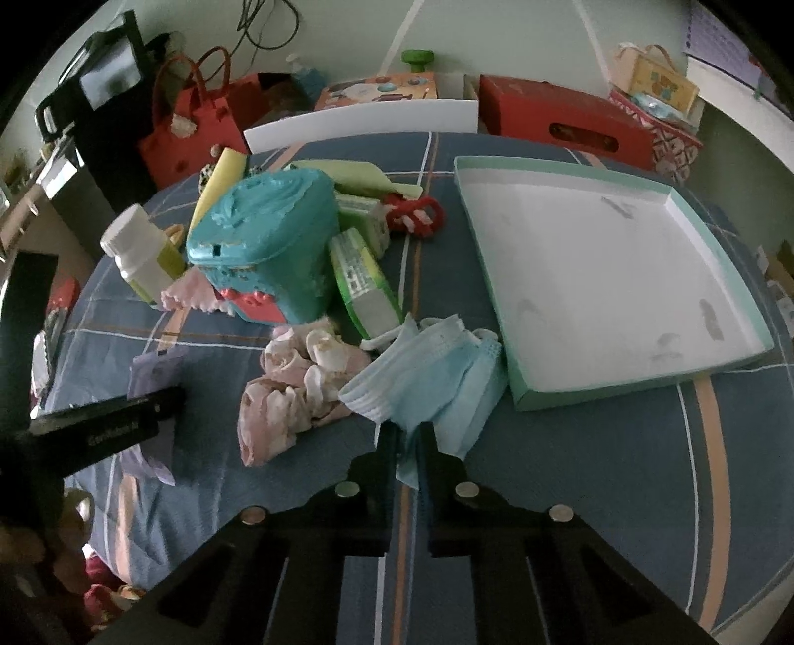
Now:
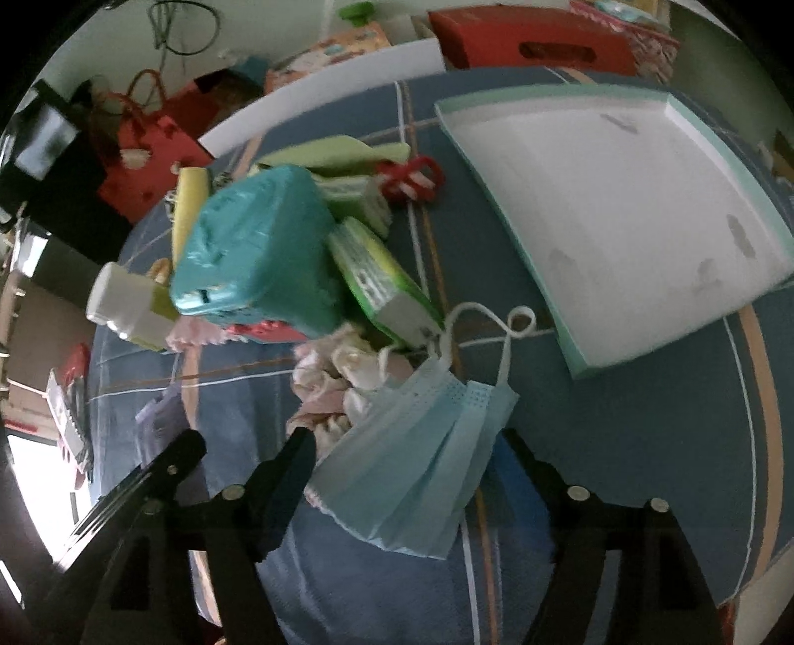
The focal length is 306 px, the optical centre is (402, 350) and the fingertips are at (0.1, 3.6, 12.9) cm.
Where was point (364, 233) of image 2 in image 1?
[361, 243]
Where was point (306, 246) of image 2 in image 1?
[312, 238]
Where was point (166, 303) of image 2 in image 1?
[172, 260]
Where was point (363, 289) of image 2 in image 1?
[348, 281]
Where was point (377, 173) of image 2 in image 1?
[387, 203]
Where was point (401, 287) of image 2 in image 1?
[379, 286]
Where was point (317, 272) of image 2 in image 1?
[314, 264]
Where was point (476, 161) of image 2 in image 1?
[474, 213]
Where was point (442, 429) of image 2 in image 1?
[385, 415]
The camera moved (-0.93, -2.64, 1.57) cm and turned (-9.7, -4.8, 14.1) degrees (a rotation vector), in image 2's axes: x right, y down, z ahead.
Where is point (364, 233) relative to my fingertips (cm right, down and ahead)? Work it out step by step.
Match in image 1: (361, 243)
Lens distortion: small
With the camera's turn undone = (361, 243) rotated by (9.7, 4.8, -14.1) degrees = (352, 194)
Disparity in y = 194 − 233 = -39 px
Pixels from centre = 194 − 350 = -156 px
Depth = (focal length × move down − pixels from centre × move ahead) ÷ disparity = (306 × (-2.64) − (-156) × 1.57) ÷ (-39) = (-807.84 − (-244.92)) ÷ (-39) = -562.92 ÷ (-39) = 14.4 cm
Right of the camera ≈ -1.9 cm
Down from the camera ≈ -5.8 cm
From the fingertips = (right, down, depth) − fingertips = (-1.9, -5.8, 14.4) − (0.1, 3.6, 12.9) = (-2.0, -9.4, 1.5) cm
Between the fingers? no
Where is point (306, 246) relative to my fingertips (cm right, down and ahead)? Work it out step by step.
Match in image 1: (312, 238)
Lens distortion: small
With the camera's turn undone = (312, 238) rotated by (9.7, 4.8, -14.1) degrees = (302, 203)
Disparity in y = 203 − 246 = -43 px
Pixels from centre = 203 − 350 = -147 px
Depth = (focal length × move down − pixels from centre × move ahead) ÷ disparity = (306 × (-2.64) − (-147) × 1.57) ÷ (-43) = (-807.84 − (-230.79)) ÷ (-43) = -577.05 ÷ (-43) = 13.4 cm
Right of the camera ≈ -4.5 cm
Down from the camera ≈ -4.9 cm
From the fingertips = (right, down, depth) − fingertips = (-4.5, -4.9, 13.4) − (0.1, 3.6, 12.9) = (-4.6, -8.5, 0.5) cm
Between the fingers? no
